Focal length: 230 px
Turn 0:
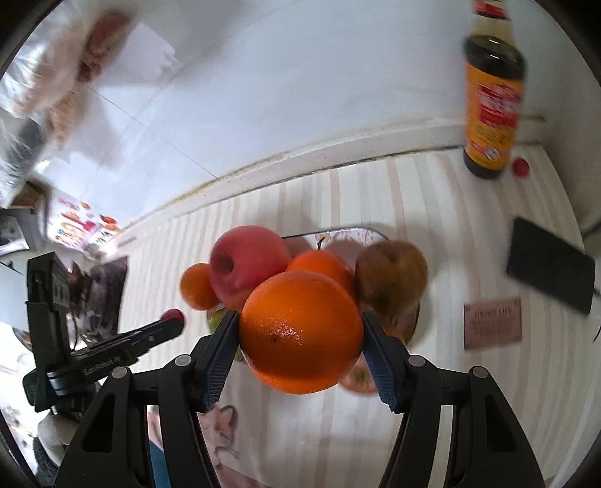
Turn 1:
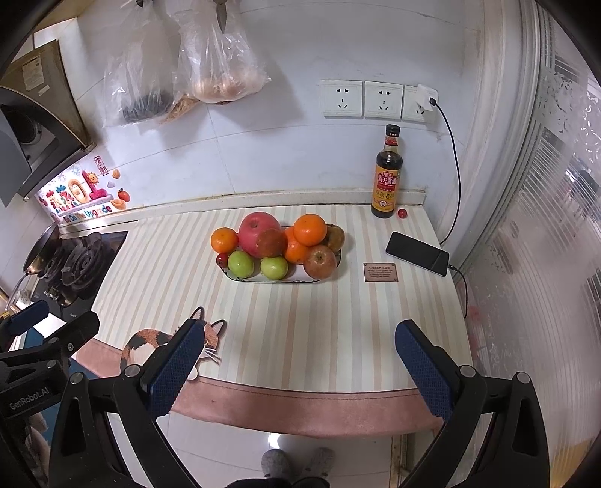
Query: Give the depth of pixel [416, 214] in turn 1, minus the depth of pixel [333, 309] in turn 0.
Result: 48.8 cm.
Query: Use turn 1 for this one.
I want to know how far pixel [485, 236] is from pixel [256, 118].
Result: Approx. 61.0 cm.
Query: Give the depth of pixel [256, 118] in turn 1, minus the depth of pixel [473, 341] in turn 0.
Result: 28.4 cm.
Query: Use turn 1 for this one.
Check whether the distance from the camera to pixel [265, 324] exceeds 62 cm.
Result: Nope.
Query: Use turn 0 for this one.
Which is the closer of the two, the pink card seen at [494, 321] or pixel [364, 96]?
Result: The pink card seen at [494, 321].
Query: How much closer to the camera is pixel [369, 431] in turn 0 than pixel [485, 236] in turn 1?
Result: 24.0 cm.
